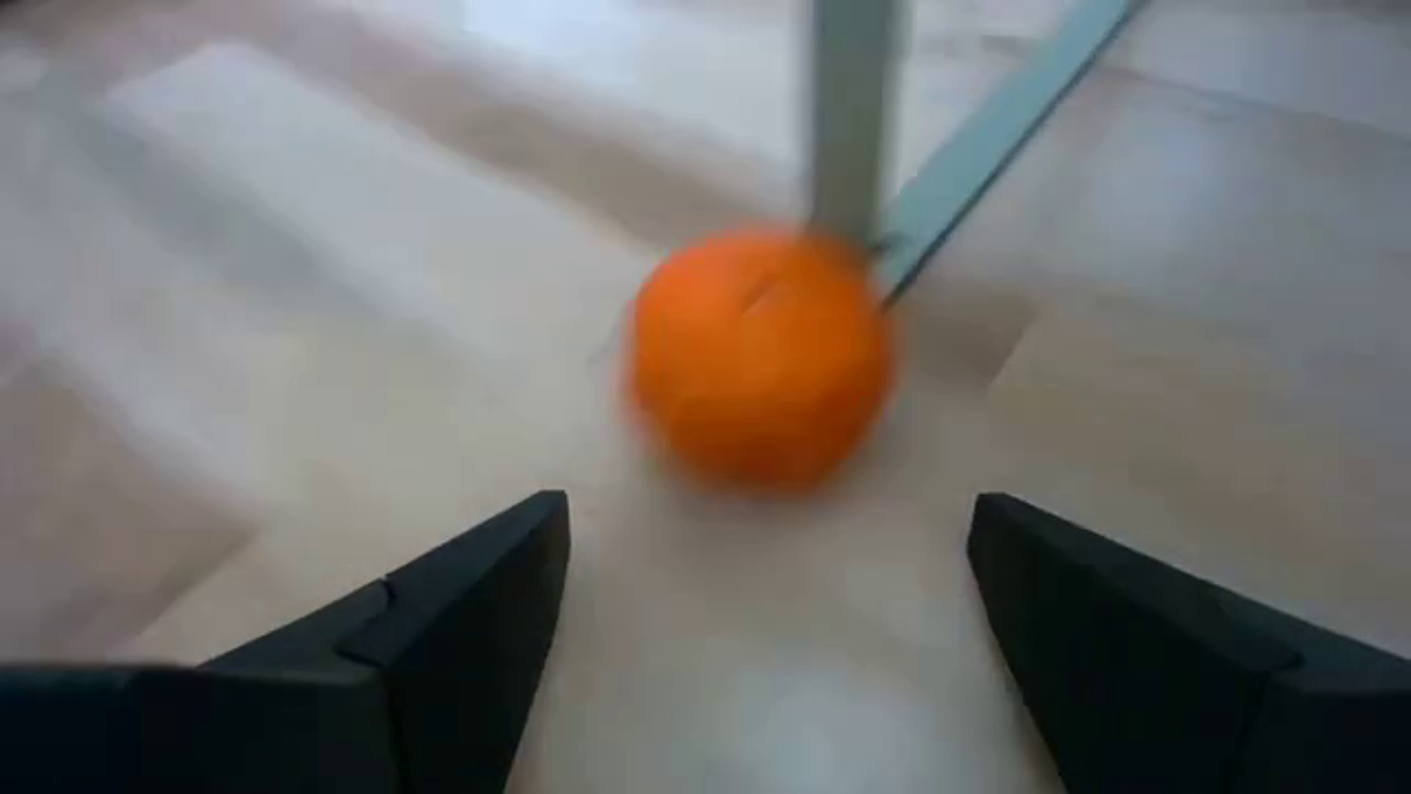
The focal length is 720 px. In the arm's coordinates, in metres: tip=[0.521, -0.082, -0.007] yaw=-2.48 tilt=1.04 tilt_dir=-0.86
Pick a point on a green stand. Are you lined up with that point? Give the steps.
Green stand: at (858, 111)
Spot straight below the gripper: (779, 537)
Gap right in the picture ≈ 0.015 m
Gap up in the picture ≈ 0.049 m
Picture right, in the arm's axes = (cos(yaw), sin(yaw)) = (cos(-2.48), sin(-2.48)) = (-0.789, -0.614)
Picture up, in the arm's axes = (-sin(yaw), cos(yaw)) = (0.614, -0.789)
Move = gap right × picture right + gap up × picture up = 0.015 × (-0.789, -0.614) + 0.049 × (0.614, -0.789) = (0.018, -0.048) m
Target = tip + move = (0.521, -0.082) + (0.018, -0.048) = (0.539, -0.130) m
Length of the move = √(0.018² + (-0.048)²) = 0.051 m
Lined up (within 0.02 m)? 0.051 ≥ 0.02, so no
